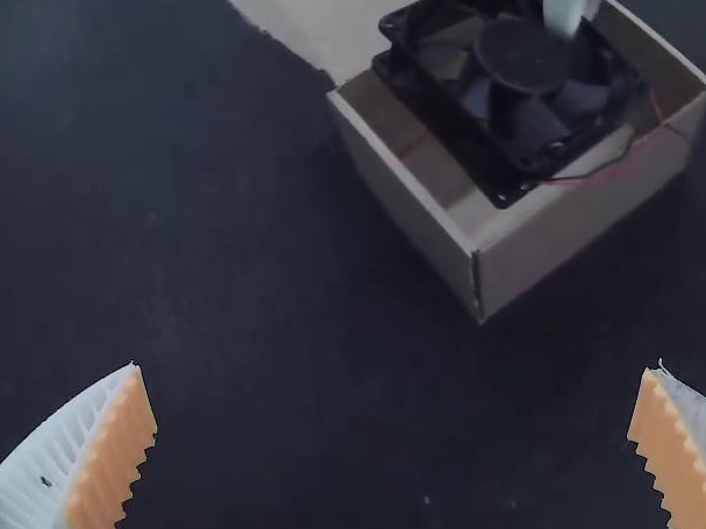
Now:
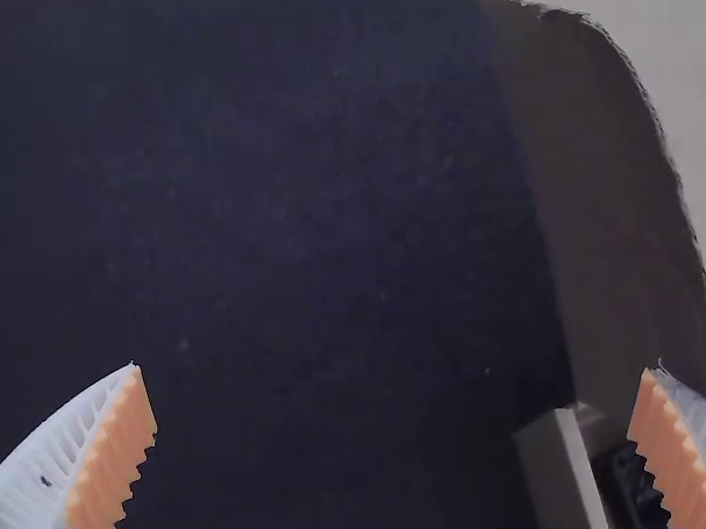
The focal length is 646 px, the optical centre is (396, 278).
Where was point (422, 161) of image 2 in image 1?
[265, 67]
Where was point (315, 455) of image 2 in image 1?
[241, 237]
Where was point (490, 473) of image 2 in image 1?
[353, 204]
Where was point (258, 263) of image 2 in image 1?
[183, 156]
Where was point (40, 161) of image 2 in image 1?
[35, 171]
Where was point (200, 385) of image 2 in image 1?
[164, 232]
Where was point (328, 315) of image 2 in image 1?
[230, 162]
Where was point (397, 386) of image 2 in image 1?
[280, 180]
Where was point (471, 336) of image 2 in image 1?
[317, 138]
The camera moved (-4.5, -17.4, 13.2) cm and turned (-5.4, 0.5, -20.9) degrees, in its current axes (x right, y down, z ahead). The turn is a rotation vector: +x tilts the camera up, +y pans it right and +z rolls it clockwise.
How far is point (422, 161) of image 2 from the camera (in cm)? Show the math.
In image 1: (265, 67)
Lens distortion: too large to triangulate
Estimated depth ≈ 31.3 cm
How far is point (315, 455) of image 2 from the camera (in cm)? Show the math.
In image 1: (241, 237)
Lens distortion: small
Without the rotation = (241, 237) rotated by (5.4, -0.5, 20.9) degrees = (269, 122)
Parallax in y = 122 − 455 = -333 px
Pixels from centre = 122 − 278 = -156 px
Depth = (focal length × move down − pixels from centre × move ahead) ÷ parallax = (646 × (-17.4) − (-156) × 13.2) ÷ (-333) = (-11240.4 − (-2059.2)) ÷ (-333) = -9181.2 ÷ (-333) = 27.6 cm
